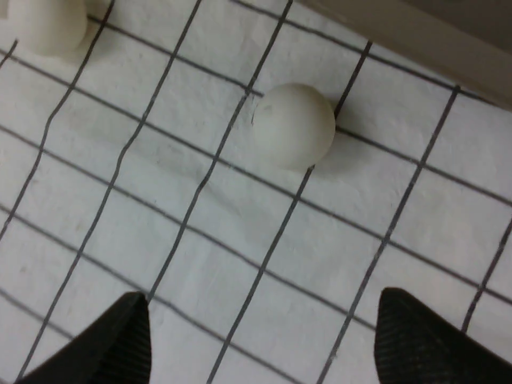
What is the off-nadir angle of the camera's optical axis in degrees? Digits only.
12
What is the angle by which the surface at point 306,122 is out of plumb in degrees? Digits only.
71
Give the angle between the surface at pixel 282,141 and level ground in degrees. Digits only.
31
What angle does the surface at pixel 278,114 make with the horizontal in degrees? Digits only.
16
